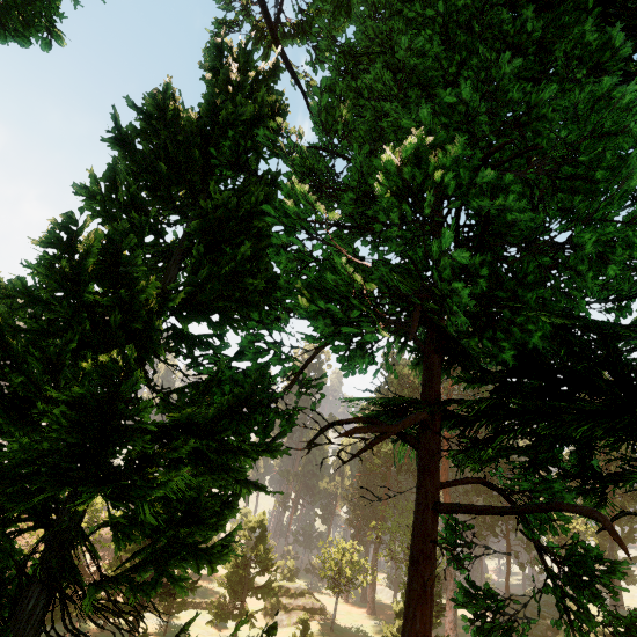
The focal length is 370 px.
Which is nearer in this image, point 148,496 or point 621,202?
point 621,202

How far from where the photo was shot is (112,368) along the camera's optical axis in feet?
15.0

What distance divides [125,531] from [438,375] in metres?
7.24

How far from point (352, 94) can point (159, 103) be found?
180 inches

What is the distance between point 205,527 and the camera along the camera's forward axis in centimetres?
724

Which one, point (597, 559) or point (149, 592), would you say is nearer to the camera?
point (149, 592)

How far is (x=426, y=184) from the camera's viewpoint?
16.2 feet

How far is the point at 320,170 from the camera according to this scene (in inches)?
366

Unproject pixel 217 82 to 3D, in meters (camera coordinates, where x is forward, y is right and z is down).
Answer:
(11.68, -3.08, -7.11)

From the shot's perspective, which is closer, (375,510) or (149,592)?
(149,592)

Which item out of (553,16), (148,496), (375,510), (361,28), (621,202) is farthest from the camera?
(375,510)

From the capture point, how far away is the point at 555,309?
5.47 m

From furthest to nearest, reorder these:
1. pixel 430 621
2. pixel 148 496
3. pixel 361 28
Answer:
1. pixel 361 28
2. pixel 430 621
3. pixel 148 496

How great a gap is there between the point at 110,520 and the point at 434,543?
607cm

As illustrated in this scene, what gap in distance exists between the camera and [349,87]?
384 inches

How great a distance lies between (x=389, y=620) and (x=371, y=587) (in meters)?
4.67

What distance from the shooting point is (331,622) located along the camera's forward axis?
43051mm

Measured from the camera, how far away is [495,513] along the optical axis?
620 centimetres

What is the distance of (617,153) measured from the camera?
4.45 metres

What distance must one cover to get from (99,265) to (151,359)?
2.11 metres

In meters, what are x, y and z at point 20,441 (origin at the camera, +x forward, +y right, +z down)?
(4.33, -3.53, 1.47)

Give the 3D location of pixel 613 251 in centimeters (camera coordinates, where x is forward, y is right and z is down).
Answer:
(397, 313, -69)

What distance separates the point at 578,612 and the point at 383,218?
27.0 feet
